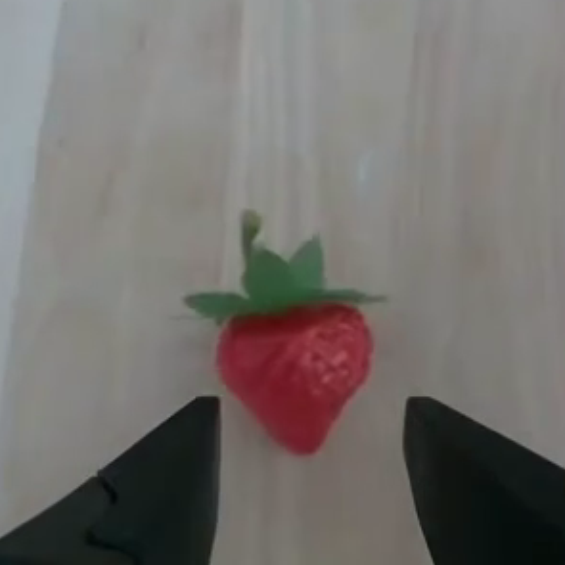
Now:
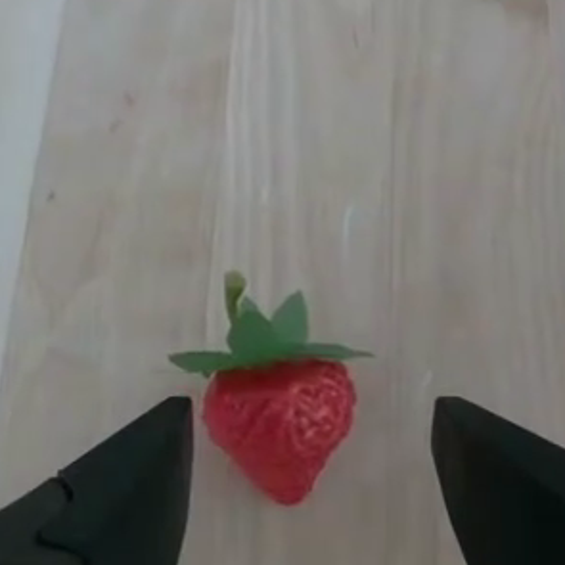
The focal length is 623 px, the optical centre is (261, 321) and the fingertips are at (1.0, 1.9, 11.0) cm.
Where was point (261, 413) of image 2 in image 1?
[277, 359]
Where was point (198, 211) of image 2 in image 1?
[212, 156]
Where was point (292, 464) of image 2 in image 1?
[307, 411]
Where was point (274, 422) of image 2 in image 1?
[290, 368]
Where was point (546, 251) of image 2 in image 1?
out of view
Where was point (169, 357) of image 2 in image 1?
[183, 299]
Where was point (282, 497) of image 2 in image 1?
[297, 446]
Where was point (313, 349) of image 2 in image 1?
[329, 294]
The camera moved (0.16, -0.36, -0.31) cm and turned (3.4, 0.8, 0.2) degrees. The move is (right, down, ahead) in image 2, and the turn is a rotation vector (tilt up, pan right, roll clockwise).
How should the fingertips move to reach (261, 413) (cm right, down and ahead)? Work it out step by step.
Same point in image 1: (277, 359)
Lens distortion: small
Without the rotation = (277, 359) rotated by (-3.4, -0.8, -0.2) degrees = (269, 396)
Shift in y = 396 - 413 = -17 px
Pixels from centre = 396 - 321 = 75 px
Depth = (focal length × move down - pixels from centre × move ahead) / shift = (623 × (-0.36) - 75 × (-0.31)) / (-17) = (-224.28 - (-23.25)) / (-17) = -201.03 / (-17) = 11.8 cm
Right of the camera = (x - centre x) × depth / focal length = (261 - 261) × 11.8 / 623 = 0.0 cm
Down from the camera = (y - centre y) × depth / focal length = (413 - 321) × 11.8 / 623 = 1.7 cm
From the fingertips = (right, down, depth) - fingertips = (0.0, 1.7, 11.8) - (1.0, 1.9, 11.0) = (-1.0, -0.2, 0.8) cm
Is that point where the fingertips would close? maybe
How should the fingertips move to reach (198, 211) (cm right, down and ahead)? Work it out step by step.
Same point in image 1: (212, 156)
Lens distortion: small
Without the rotation = (212, 156) rotated by (-3.4, -0.8, -0.2) degrees = (203, 195)
Shift in y = 195 - 211 = -16 px
Pixels from centre = 195 - 321 = -126 px
Depth = (focal length × move down - pixels from centre × move ahead) / shift = (623 × (-0.36) - (-126) × (-0.31)) / (-16) = (-224.28 - 39.06) / (-16) = -263.34 / (-16) = 16.5 cm
Right of the camera = (x - centre x) × depth / focal length = (198 - 261) × 16.5 / 623 = -1.7 cm
Down from the camera = (y - centre y) × depth / focal length = (211 - 321) × 16.5 / 623 = -2.9 cm
From the fingertips = (right, down, depth) - fingertips = (-1.7, -2.9, 16.5) - (1.0, 1.9, 11.0) = (-2.7, -4.8, 5.5) cm
Is that point where the fingertips would close? no
